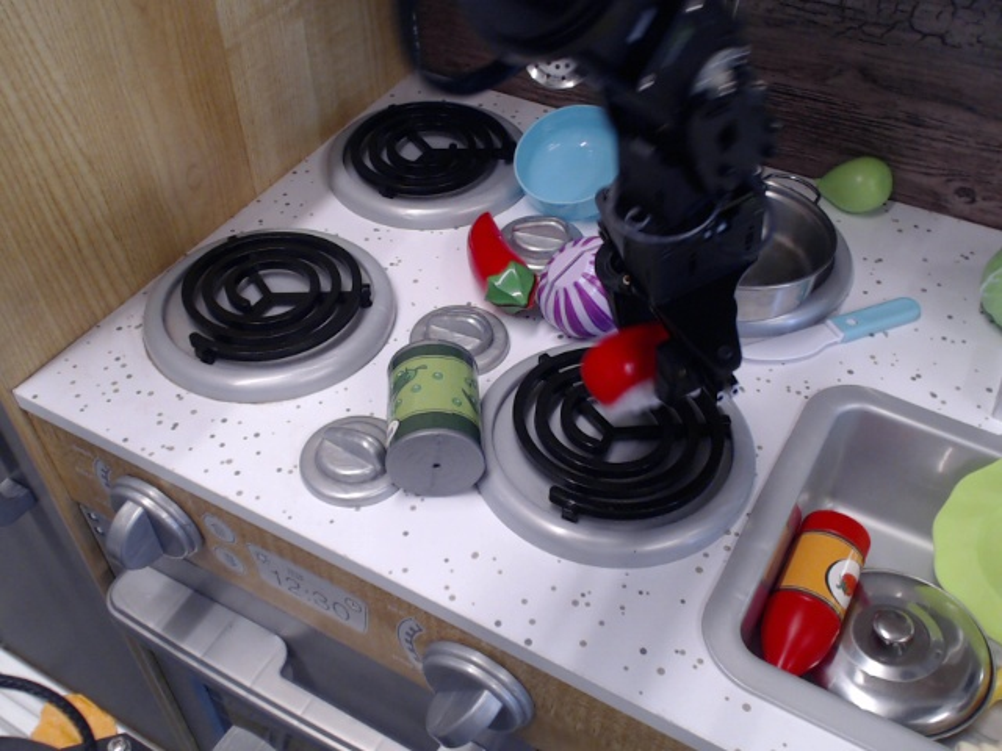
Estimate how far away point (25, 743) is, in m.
0.264
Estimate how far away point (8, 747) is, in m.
0.263
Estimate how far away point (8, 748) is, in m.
0.263
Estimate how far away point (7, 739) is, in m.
0.265
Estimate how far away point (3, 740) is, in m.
0.264
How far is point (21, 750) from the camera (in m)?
0.263
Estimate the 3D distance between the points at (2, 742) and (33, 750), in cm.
1.0
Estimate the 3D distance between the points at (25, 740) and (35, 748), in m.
0.004
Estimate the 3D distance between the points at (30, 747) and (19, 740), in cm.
0.4
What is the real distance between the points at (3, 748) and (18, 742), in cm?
0.4
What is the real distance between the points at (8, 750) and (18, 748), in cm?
0.2
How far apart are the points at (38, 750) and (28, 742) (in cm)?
0.4
